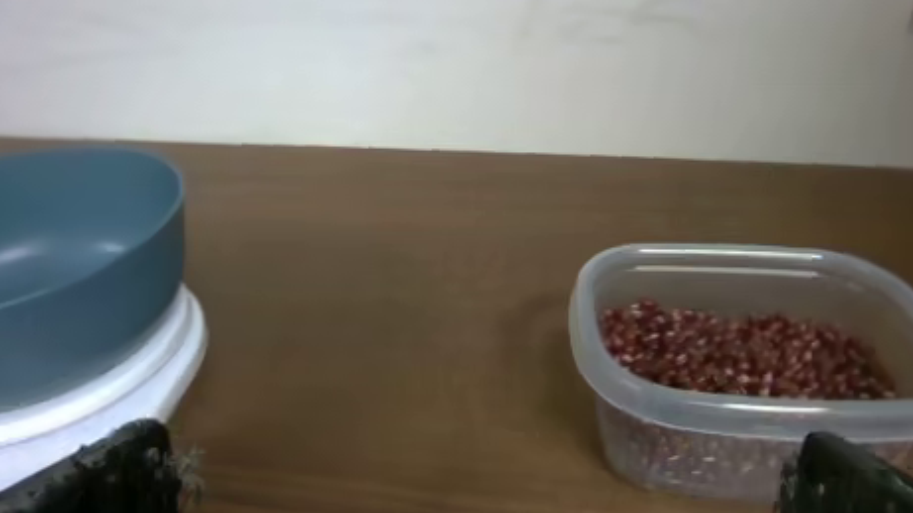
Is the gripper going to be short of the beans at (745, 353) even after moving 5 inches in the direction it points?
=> yes
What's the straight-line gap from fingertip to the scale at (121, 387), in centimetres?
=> around 27.1 centimetres
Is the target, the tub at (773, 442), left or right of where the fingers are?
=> right
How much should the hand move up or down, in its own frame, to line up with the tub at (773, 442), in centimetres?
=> 10.7 centimetres down
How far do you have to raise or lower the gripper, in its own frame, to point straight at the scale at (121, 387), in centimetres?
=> 12.3 centimetres down
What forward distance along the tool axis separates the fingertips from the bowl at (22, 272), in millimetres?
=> around 244 millimetres
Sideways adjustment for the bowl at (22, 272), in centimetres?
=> 26.6 centimetres left
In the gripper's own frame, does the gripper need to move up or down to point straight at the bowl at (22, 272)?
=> down
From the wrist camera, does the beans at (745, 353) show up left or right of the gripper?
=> right
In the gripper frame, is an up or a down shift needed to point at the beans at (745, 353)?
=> down
